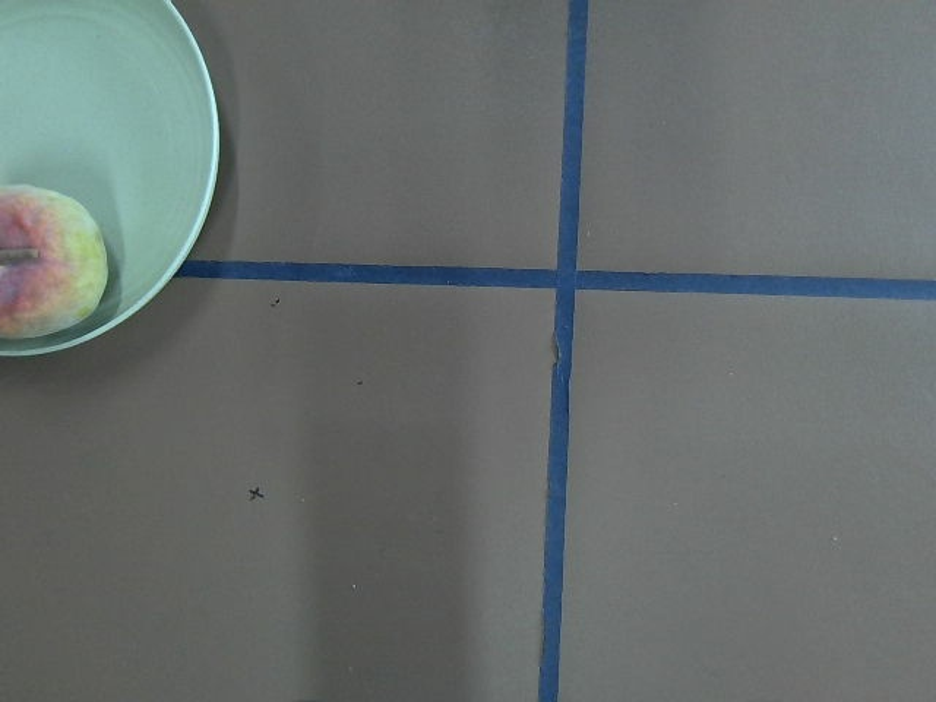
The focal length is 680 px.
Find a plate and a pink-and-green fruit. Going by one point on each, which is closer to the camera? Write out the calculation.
Plate: at (108, 108), depth ~ 38.0 cm
Pink-and-green fruit: at (53, 256), depth ~ 32.3 cm
Comparison: 32.3 < 38.0
Closer: pink-and-green fruit
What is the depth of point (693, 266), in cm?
35.8
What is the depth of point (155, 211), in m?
0.373
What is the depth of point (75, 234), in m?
0.334
